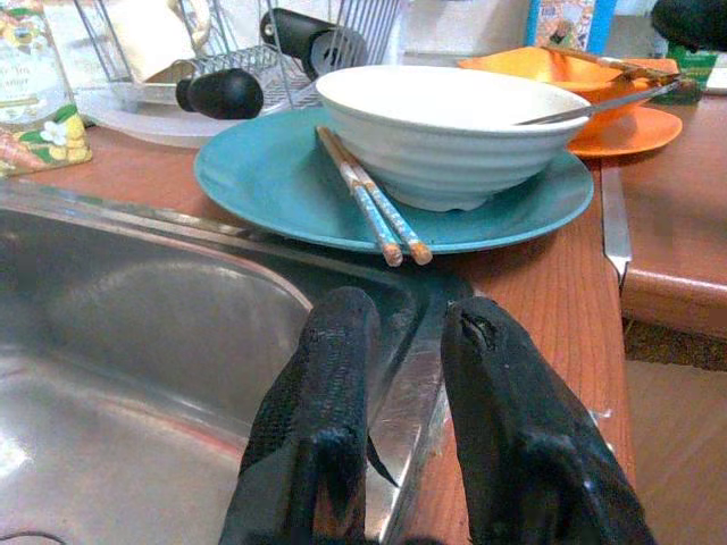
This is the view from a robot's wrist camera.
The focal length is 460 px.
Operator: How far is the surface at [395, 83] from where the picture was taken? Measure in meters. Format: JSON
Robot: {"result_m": 0.335}
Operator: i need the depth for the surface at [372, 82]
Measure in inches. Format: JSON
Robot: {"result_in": 12.8}
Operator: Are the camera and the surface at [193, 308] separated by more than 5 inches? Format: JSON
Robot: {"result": true}
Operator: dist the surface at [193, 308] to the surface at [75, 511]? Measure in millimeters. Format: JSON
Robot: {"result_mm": 153}
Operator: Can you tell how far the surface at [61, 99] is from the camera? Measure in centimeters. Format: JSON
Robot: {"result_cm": 36.1}
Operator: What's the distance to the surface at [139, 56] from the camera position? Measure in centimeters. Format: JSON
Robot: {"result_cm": 46.1}
